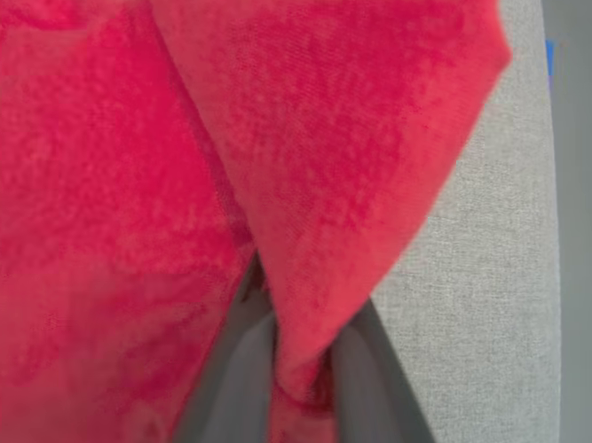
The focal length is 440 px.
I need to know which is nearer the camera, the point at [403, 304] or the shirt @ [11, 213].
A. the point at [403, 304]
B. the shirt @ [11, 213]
B.

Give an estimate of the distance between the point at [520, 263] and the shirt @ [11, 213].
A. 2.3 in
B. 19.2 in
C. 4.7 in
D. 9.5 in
D.

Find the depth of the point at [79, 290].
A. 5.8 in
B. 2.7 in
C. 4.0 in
A.

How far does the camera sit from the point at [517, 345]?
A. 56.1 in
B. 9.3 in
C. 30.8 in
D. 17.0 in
B.

